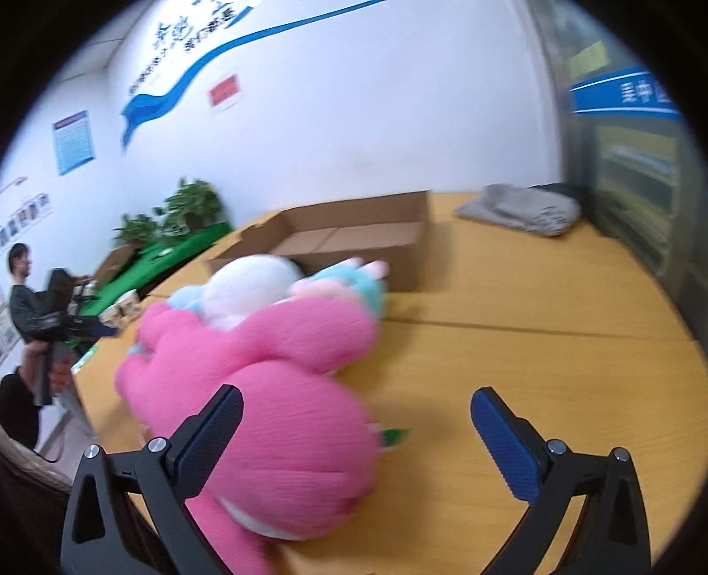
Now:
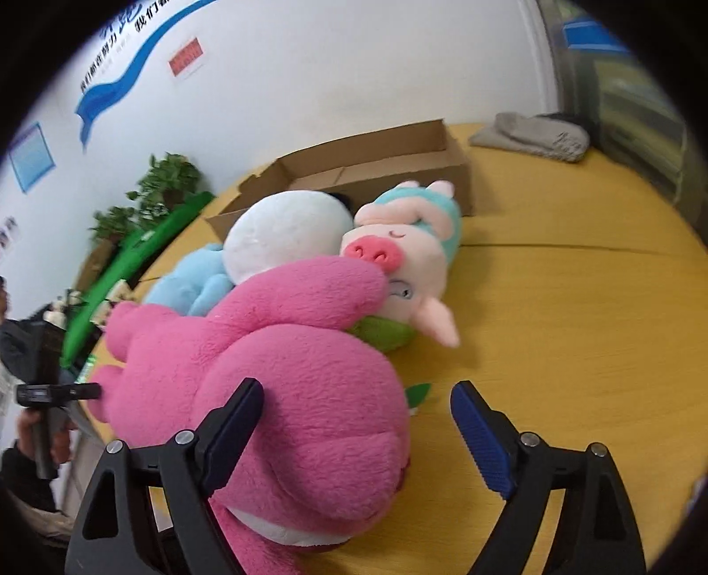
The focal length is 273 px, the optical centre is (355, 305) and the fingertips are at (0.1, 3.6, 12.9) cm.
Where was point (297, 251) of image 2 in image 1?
[252, 307]
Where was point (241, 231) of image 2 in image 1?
[216, 284]
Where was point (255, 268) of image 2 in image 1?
[222, 315]
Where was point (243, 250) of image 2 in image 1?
[215, 299]
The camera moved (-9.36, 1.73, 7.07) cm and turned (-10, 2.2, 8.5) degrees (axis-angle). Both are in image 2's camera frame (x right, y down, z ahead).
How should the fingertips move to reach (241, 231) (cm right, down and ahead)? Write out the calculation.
In image 1: (216, 284)
Lens distortion: too large to triangulate
Estimated depth: about 25.9 cm
Right of the camera: about -11.8 cm
Down from the camera: about -7.7 cm
From the fingertips = (right, down, depth) - fingertips = (-11.8, -7.7, 25.9) - (0.1, 3.6, 12.9) = (-11.9, -11.3, 13.0) cm
Would the fingertips close on that exact spot? no
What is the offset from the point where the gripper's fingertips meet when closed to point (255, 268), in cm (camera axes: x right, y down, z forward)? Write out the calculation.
In image 1: (222, 315)
Lens distortion: too large to triangulate
Estimated depth: about 26.2 cm
Right of the camera: about -10.2 cm
Down from the camera: about -3.8 cm
From the fingertips = (right, down, depth) - fingertips = (-10.2, -3.8, 26.2) - (0.1, 3.6, 12.9) = (-10.3, -7.4, 13.3) cm
Would the fingertips close on that exact spot? no
